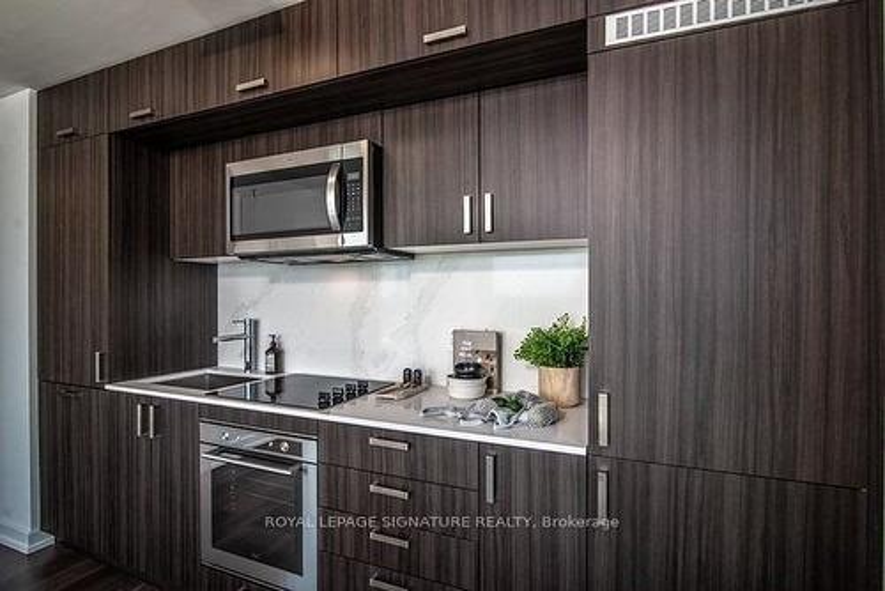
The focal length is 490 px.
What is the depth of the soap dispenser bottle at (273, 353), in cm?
257.8
